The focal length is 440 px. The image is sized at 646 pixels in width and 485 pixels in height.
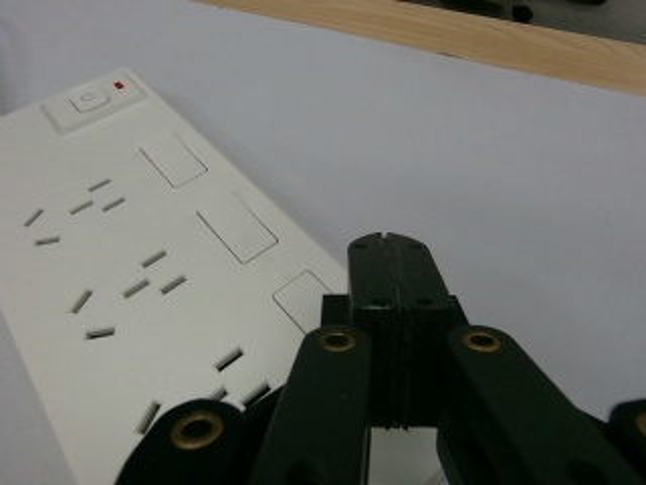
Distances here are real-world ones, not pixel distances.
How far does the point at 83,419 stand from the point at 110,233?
0.060 m

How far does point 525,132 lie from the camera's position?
0.200 m

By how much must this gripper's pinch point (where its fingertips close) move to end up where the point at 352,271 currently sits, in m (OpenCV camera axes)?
(-0.009, 0.000, -0.019)

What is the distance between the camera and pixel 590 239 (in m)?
0.161

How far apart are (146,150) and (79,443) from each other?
4.13 inches

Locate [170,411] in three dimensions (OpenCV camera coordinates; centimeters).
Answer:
(-2.1, 2.3, 6.2)

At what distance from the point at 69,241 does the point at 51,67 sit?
17.1 centimetres

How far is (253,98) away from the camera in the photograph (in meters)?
0.230

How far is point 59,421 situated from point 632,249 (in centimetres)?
19.1

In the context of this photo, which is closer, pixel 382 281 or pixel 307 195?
pixel 382 281

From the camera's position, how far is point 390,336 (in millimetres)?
79

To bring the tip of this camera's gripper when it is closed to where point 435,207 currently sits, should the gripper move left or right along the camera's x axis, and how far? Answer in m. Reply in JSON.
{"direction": "right", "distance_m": 0.031}

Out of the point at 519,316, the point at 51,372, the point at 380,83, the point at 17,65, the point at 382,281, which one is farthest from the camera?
the point at 17,65

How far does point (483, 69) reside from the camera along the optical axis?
0.765 ft

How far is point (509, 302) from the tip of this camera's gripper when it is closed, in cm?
6.3

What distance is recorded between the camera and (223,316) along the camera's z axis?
0.125 meters

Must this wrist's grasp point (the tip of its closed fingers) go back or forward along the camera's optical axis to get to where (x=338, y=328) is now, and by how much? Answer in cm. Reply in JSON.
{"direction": "back", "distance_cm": 3.6}

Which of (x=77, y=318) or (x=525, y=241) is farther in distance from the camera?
(x=525, y=241)

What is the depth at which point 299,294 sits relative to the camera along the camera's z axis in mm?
127

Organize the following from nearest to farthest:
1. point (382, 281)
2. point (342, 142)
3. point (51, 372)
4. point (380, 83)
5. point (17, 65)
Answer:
point (382, 281)
point (51, 372)
point (342, 142)
point (380, 83)
point (17, 65)

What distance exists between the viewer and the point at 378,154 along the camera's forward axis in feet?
0.649

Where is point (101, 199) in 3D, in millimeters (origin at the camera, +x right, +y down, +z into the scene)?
(-77, -15, 157)

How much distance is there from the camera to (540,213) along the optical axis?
0.171 meters

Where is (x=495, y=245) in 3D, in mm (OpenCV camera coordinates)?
(66, 1, 163)

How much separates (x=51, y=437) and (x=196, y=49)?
0.217 m

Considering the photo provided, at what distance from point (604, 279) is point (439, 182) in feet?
0.238

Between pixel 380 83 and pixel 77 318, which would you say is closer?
pixel 77 318
